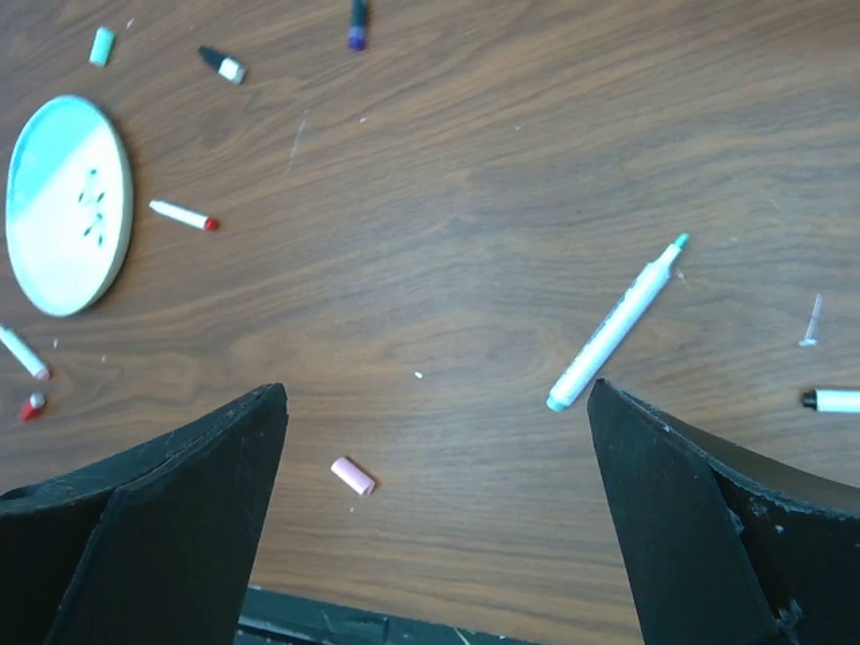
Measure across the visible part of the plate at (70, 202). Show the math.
Physical size: about 20.7 cm
Opposite edges: (69, 96), (69, 315)
Apparent size = 315 - 96 = 219 px
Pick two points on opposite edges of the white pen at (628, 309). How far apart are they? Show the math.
Physical size: about 11.3 cm
Opposite edges: (552, 409), (687, 234)
Apparent size = sqrt((687 - 552)^2 + (409 - 234)^2) = 221 px
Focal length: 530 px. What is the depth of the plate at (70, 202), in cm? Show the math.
Depth = focal length * physical size / apparent size = 530 * 20.7 / 219 = 50.1 cm
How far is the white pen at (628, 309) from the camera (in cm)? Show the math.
Depth = focal length * physical size / apparent size = 530 * 11.3 / 221 = 27.1 cm
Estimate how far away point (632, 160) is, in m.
0.274
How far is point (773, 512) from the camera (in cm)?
6.6
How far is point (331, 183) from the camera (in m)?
0.366
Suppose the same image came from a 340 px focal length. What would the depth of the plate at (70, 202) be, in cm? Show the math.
Depth = focal length * physical size / apparent size = 340 * 20.7 / 219 = 32.1 cm
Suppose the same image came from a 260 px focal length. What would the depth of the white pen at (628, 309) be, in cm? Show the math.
Depth = focal length * physical size / apparent size = 260 * 11.3 / 221 = 13.3 cm
